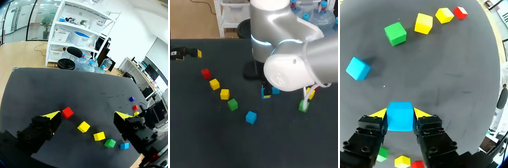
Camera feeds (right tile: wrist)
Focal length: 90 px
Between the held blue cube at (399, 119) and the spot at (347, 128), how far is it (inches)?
roughly 6.7 in
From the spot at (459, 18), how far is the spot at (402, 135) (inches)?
roughly 13.7 in
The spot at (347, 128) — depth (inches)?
roughly 4.8 in
